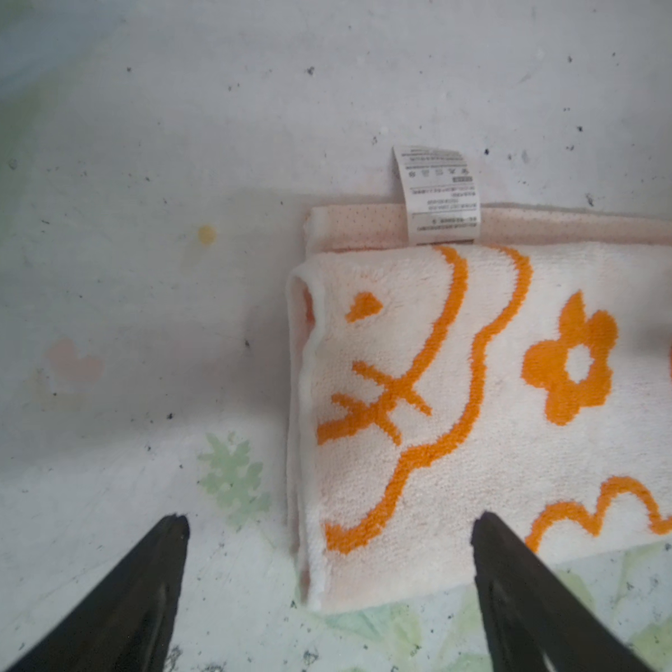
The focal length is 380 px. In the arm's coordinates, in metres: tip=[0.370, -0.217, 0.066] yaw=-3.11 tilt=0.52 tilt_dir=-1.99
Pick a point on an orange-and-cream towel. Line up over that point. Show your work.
Orange-and-cream towel: pixel (533, 383)
Where the gripper would land: (307, 493)
Gap right in the picture ≈ 0.093 m
Gap up in the picture ≈ 0.028 m
Picture right, in the arm's axes = (cos(yaw), sin(yaw)) = (cos(-3.11), sin(-3.11)) = (-1.000, -0.032)
Picture up, in the arm's axes = (-sin(yaw), cos(yaw)) = (0.032, -1.000)
Move = gap right × picture right + gap up × picture up = 0.093 × (-1.000, -0.032) + 0.028 × (0.032, -1.000) = (-0.092, -0.031) m
Target = tip + move = (0.370, -0.217) + (-0.092, -0.031) = (0.278, -0.248) m
Length of the move = √((-0.092)² + (-0.031)²) = 0.097 m
Lined up to begin with (within 0.02 m)? 0.097 ≥ 0.02, so no
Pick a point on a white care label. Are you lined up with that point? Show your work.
White care label: pixel (436, 173)
Where the gripper would land: (307, 493)
Gap right in the picture ≈ 0.054 m
Gap up in the picture ≈ 0.105 m
Picture right, in the arm's axes = (cos(yaw), sin(yaw)) = (cos(-3.11), sin(-3.11)) = (-1.000, -0.032)
Picture up, in the arm's axes = (-sin(yaw), cos(yaw)) = (0.032, -1.000)
Move = gap right × picture right + gap up × picture up = 0.054 × (-1.000, -0.032) + 0.105 × (0.032, -1.000) = (-0.051, -0.107) m
Target = tip + move = (0.370, -0.217) + (-0.051, -0.107) = (0.319, -0.324) m
Length of the move = √((-0.051)² + (-0.107)²) = 0.119 m
Lined up (within 0.02 m)? 0.119 ≥ 0.02, so no
